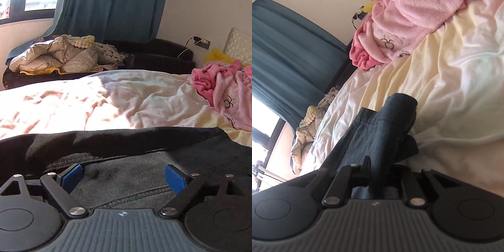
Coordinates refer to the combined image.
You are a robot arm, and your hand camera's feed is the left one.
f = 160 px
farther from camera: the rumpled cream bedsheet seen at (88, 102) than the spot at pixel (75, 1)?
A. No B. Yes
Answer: A.
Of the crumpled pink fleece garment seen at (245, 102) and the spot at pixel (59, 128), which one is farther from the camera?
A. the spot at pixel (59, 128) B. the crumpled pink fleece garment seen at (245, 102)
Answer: B.
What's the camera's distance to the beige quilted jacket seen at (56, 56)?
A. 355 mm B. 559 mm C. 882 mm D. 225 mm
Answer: C.
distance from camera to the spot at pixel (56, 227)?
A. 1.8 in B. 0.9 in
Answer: A.
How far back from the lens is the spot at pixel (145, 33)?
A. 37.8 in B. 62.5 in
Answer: B.
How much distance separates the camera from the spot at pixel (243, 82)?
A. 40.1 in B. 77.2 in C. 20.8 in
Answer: C.
